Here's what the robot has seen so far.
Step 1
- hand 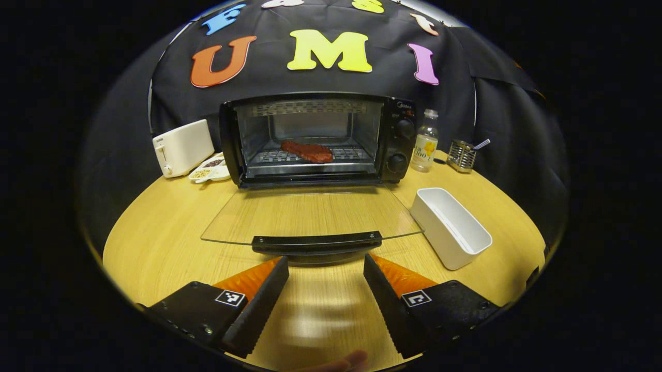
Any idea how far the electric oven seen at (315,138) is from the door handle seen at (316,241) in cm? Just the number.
37.1
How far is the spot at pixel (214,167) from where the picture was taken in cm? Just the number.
36.3
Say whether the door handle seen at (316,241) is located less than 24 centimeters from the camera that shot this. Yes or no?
Yes.
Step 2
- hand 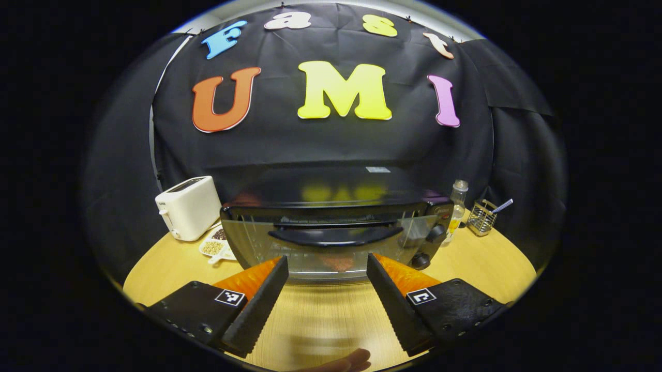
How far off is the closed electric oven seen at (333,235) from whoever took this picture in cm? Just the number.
17.5
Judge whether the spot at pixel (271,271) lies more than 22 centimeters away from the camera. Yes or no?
No.
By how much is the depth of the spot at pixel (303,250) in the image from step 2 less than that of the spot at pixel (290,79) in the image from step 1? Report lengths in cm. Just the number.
29.6
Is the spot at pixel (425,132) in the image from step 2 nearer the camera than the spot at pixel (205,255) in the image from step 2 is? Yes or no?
No.
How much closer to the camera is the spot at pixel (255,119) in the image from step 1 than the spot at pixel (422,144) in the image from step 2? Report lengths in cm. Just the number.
23.2
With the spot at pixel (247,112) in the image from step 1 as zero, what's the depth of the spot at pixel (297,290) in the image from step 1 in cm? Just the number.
-10.9
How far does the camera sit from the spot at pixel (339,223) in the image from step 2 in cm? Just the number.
18.5
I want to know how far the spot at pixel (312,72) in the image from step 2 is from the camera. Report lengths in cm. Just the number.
45.4
